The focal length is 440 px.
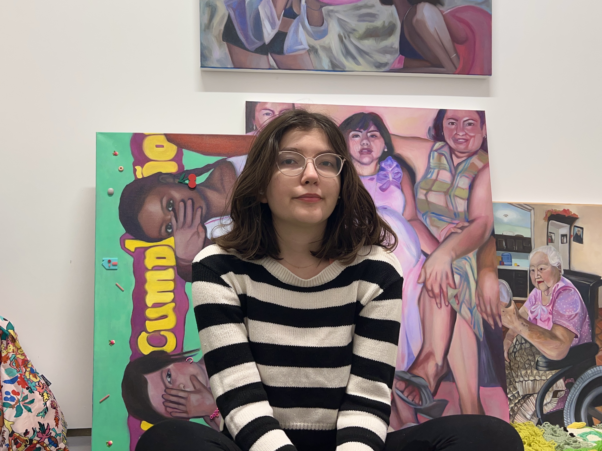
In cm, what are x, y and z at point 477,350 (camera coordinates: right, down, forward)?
(61, 43, 152)

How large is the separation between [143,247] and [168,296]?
0.18m

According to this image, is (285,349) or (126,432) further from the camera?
(126,432)

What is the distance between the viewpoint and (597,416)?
1583 mm

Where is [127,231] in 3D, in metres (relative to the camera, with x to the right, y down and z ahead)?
(-0.58, 0.02, 1.46)

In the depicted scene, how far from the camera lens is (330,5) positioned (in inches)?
61.1

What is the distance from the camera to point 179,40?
5.09 ft

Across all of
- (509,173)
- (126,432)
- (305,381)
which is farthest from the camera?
(509,173)

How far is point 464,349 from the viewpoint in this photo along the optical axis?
4.97ft

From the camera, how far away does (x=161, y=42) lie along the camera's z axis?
1550 millimetres

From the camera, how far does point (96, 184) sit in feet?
4.78

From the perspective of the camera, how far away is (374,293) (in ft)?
3.48

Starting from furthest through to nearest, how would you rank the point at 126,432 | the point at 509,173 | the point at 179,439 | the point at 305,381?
the point at 509,173
the point at 126,432
the point at 305,381
the point at 179,439

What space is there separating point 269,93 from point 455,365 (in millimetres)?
1153

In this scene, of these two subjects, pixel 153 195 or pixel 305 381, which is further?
pixel 153 195

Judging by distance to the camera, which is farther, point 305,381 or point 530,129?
point 530,129

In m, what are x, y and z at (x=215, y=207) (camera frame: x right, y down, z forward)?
(-0.29, -0.06, 1.50)

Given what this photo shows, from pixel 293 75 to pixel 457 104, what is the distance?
623mm

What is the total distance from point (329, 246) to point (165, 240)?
25.8 inches

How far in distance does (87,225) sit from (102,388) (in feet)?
1.79

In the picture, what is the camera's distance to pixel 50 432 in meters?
1.33

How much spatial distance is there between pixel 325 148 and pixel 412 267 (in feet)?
2.25

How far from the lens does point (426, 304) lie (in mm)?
1528
